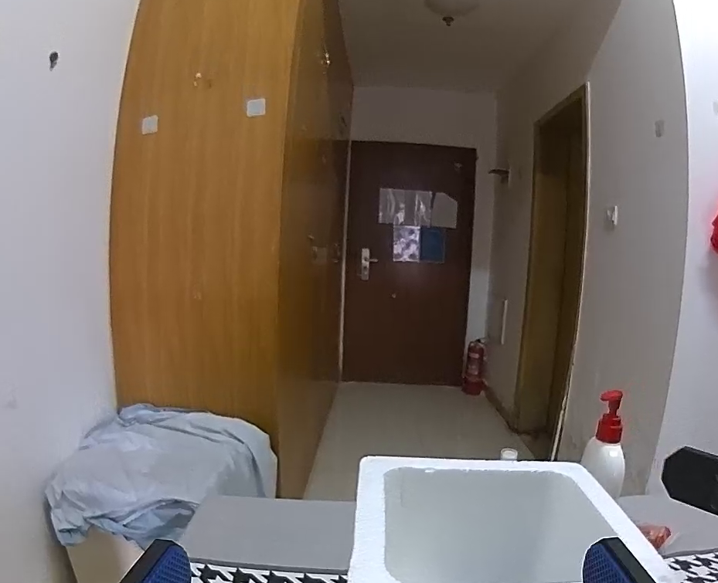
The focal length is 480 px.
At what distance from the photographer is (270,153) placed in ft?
4.627

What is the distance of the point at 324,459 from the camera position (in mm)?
2403

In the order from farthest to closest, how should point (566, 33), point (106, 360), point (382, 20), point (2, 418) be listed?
1. point (382, 20)
2. point (566, 33)
3. point (106, 360)
4. point (2, 418)

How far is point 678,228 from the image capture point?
4.309 ft

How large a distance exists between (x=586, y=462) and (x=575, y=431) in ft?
5.909

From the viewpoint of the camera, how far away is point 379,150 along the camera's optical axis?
391.5cm

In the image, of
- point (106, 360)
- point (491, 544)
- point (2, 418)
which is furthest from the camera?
point (106, 360)

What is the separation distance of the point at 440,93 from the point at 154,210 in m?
3.135

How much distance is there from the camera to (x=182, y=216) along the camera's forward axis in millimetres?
1432

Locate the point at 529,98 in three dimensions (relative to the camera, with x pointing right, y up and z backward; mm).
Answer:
(1129, 1402, -2988)

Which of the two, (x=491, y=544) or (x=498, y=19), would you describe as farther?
(x=498, y=19)

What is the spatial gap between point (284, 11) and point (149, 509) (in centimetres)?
151.9

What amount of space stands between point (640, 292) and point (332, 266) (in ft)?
6.817

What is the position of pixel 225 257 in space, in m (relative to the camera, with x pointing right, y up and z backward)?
(-0.410, 0.116, -1.437)

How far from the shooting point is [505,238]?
3.470 m

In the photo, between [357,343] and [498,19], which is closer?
[498,19]

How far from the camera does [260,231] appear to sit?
1.427 m

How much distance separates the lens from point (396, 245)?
3.948m

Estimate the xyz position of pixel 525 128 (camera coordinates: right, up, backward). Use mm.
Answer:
(1118, 1187, -3054)

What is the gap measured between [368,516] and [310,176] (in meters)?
1.841

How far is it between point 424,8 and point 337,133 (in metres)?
0.989

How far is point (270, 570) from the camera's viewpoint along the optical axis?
42.0 cm

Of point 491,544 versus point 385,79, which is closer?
point 491,544
